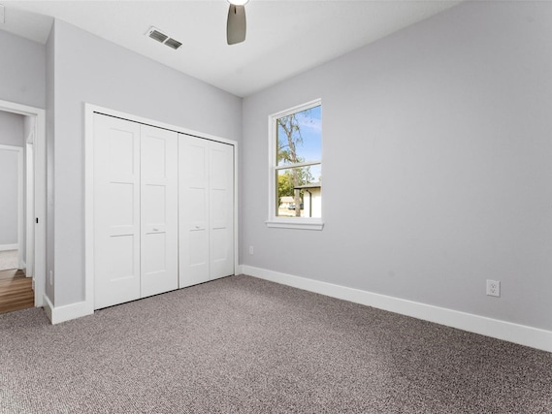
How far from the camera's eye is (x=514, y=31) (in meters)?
2.00

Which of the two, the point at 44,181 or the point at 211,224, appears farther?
the point at 211,224

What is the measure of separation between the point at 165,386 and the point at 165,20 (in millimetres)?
2920

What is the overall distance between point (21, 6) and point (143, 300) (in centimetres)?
290

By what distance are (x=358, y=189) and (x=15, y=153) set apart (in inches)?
310

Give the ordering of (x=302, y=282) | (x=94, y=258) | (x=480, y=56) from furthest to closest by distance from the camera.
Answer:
(x=302, y=282) → (x=94, y=258) → (x=480, y=56)

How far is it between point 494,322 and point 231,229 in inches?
123

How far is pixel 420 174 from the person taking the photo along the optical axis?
97.6 inches

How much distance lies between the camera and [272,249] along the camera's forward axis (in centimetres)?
377

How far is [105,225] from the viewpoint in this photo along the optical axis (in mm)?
2726

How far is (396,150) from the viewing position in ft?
8.59

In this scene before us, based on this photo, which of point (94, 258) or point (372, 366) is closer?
point (372, 366)

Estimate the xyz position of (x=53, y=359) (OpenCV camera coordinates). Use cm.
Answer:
(-149, 102, 180)

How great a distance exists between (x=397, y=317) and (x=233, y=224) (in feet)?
8.20

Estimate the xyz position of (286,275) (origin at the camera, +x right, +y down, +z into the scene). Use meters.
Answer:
(0.14, 0.92, 3.57)

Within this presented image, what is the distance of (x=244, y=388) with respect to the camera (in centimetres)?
150

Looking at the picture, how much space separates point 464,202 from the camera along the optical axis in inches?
88.3

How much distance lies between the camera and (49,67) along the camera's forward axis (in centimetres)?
259

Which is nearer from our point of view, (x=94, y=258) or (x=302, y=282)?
(x=94, y=258)

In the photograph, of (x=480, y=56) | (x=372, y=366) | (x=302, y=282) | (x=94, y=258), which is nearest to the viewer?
(x=372, y=366)

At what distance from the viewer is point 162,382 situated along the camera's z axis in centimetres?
155

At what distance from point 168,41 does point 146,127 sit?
93 centimetres

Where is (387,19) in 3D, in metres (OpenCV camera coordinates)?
(1.02, -1.71, 2.44)
